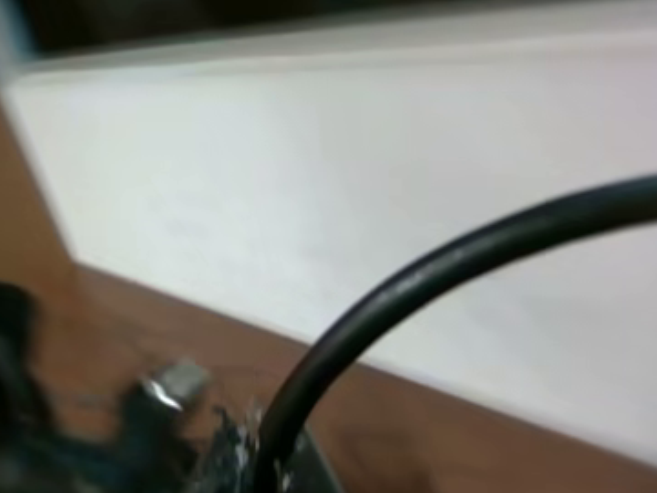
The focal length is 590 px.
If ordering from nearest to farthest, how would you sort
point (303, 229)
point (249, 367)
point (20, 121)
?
point (303, 229)
point (249, 367)
point (20, 121)

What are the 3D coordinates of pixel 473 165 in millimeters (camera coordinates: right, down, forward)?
(119, -68, 516)

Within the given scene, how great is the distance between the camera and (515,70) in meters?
0.460

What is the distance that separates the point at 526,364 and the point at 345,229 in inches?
8.57

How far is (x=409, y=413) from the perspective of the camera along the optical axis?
63.8cm

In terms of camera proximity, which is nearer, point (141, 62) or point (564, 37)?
point (564, 37)

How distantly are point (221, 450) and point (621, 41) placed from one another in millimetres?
420

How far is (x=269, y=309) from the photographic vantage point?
79.6cm

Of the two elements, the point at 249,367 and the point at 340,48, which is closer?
the point at 340,48

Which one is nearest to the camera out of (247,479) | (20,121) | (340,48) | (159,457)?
(247,479)

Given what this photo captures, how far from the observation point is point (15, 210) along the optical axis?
1011mm

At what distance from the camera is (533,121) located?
47.0 centimetres

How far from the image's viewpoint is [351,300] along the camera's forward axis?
686mm

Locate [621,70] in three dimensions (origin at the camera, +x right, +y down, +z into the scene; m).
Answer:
(0.191, -0.116, 0.420)

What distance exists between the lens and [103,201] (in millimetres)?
935

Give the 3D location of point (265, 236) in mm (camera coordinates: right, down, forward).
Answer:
(-79, -12, 724)

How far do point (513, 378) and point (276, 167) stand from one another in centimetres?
32.4

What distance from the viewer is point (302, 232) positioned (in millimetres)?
681

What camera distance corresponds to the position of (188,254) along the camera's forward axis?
2.787 feet

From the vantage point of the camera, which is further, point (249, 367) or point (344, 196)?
point (249, 367)

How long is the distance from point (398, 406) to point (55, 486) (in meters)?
0.425

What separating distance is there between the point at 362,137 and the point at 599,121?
0.202 metres

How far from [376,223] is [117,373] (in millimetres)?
425
